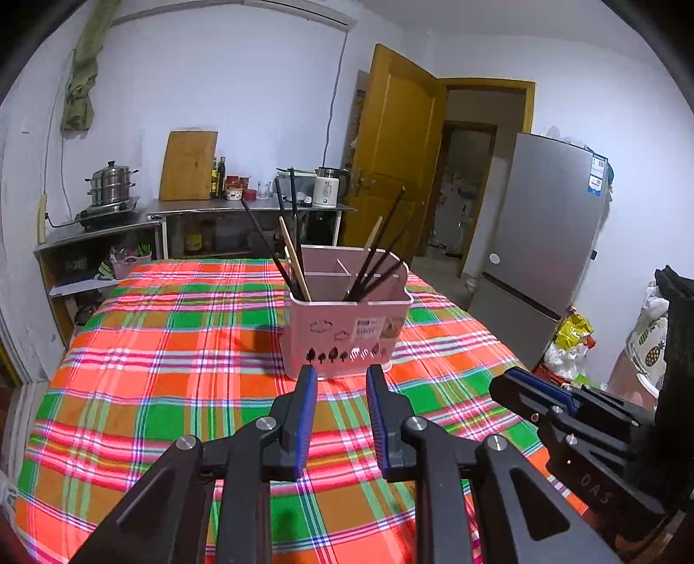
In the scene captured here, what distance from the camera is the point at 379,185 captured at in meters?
1.738

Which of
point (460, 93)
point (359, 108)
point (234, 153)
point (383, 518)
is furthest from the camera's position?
point (460, 93)

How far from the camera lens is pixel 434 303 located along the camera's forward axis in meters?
0.561

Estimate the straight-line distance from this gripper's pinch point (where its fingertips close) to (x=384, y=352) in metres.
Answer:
0.226

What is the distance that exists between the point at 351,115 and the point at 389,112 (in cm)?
36.3

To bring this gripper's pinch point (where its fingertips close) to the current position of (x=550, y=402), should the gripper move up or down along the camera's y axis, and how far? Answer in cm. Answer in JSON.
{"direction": "down", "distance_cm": 1.9}

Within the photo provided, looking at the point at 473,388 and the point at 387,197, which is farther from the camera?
the point at 387,197

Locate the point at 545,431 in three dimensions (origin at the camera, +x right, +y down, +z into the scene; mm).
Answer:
(103, 65, 96)

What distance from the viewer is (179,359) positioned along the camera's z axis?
0.295 m

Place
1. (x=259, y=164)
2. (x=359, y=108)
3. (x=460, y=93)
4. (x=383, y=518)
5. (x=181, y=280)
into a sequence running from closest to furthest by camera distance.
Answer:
(x=383, y=518) < (x=181, y=280) < (x=259, y=164) < (x=359, y=108) < (x=460, y=93)

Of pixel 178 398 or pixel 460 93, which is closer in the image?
pixel 178 398

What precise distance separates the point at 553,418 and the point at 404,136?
2.041 meters

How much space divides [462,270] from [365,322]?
10.642 feet

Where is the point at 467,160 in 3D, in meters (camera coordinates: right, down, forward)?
(1.725, -2.005, 3.055)

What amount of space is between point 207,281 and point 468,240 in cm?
319.5

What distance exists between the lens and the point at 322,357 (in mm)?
321

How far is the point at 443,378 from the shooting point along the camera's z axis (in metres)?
0.356

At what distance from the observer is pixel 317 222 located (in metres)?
1.839

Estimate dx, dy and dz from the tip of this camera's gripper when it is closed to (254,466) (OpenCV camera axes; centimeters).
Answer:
(-2.4, 0.9, -7.1)

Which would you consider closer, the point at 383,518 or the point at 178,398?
the point at 383,518

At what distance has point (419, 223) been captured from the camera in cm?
219.9

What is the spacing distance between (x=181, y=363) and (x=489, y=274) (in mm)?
1335

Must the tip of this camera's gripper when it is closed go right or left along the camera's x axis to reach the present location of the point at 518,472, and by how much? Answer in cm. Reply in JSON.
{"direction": "right", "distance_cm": 4.9}

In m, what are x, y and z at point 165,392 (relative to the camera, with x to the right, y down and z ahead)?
(-0.204, 0.102, 0.243)

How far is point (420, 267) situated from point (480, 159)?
1.773 m

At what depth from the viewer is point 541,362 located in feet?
3.618

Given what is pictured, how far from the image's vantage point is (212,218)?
4.715 feet
